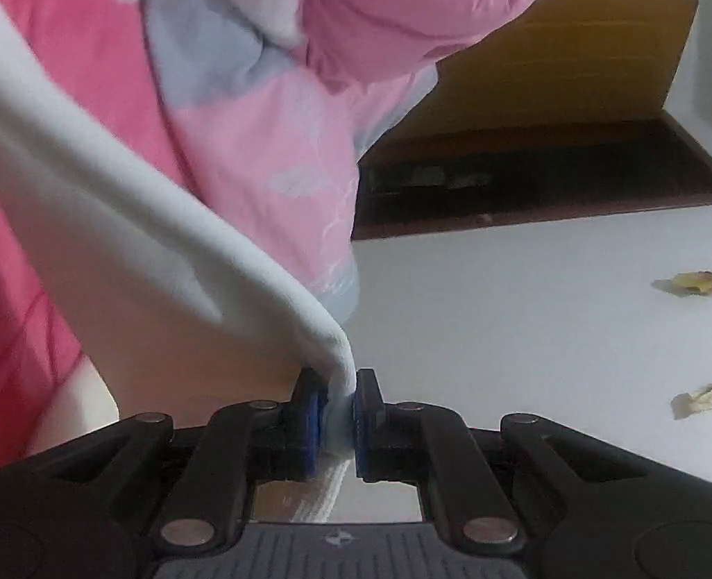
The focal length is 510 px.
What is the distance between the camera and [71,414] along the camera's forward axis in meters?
0.198

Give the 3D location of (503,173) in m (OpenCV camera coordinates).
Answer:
(0.615, -0.474, 2.056)

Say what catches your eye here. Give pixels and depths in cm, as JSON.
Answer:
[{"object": "white wall", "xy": [588, 311], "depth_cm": 144.2}, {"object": "wooden door", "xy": [553, 61], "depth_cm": 192.7}, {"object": "white cloth", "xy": [19, 116], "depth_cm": 7.2}]

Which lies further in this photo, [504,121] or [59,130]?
[504,121]

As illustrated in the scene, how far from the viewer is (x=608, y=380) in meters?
1.267

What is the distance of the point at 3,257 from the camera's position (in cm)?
18.0

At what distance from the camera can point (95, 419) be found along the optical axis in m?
0.206

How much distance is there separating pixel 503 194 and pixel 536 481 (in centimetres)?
200.3

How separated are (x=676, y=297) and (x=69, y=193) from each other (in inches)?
66.68

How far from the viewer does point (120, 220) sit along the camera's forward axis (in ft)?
0.298

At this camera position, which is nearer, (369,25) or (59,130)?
(59,130)

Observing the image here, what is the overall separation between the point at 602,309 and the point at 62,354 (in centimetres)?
150.8

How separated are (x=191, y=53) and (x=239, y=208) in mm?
119

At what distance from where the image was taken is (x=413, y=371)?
4.569 feet

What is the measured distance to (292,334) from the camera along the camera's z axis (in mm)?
115

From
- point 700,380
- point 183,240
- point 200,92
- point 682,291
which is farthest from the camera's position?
point 682,291

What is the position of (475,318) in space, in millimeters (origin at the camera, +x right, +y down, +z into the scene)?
(352, 87, 1498)

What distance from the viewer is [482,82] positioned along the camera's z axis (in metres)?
2.005
